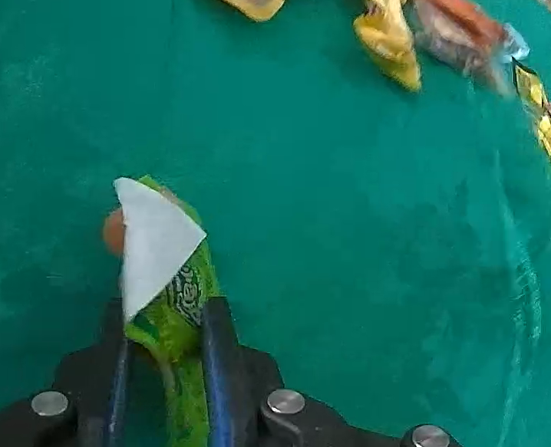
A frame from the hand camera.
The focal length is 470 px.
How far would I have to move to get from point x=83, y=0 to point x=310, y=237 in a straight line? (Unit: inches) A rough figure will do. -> Approx. 6 inches.
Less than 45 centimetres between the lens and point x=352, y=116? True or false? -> True.
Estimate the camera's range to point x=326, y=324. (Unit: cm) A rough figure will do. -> Approx. 18 centimetres.
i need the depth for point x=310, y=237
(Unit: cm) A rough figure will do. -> Approx. 19 centimetres.
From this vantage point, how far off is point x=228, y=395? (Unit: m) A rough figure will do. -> Approx. 0.09 metres.
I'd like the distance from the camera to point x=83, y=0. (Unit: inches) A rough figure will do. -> Approx. 8 inches.
